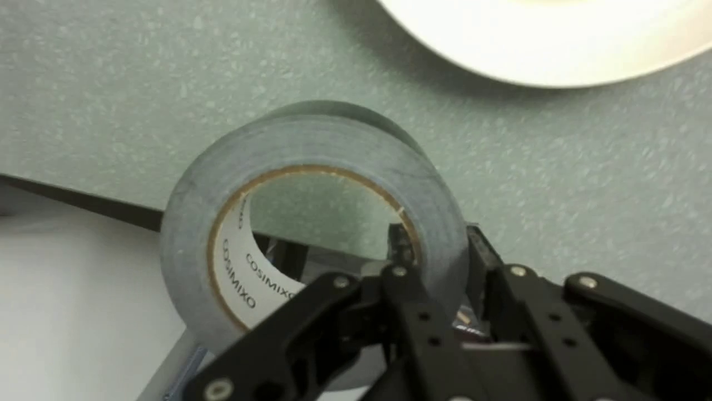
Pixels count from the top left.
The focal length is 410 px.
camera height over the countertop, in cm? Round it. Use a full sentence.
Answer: The lens's height over the countertop is 26cm.
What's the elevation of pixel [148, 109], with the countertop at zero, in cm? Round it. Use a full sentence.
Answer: Relative to the countertop, the height of pixel [148, 109] is 0cm.
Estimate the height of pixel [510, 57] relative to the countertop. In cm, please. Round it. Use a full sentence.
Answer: Measured up from the countertop, pixel [510, 57] is at 3cm.
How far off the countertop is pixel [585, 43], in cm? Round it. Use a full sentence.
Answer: Pixel [585, 43] is 2cm above the countertop.
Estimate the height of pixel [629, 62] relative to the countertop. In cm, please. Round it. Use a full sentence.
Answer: Relative to the countertop, the height of pixel [629, 62] is 3cm.
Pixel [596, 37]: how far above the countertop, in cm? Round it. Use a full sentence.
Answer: Pixel [596, 37] is 2cm above the countertop.
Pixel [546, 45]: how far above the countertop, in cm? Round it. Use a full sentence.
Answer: Measured up from the countertop, pixel [546, 45] is at 2cm.
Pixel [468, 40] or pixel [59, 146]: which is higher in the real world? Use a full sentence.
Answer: The one that's higher is pixel [468, 40].
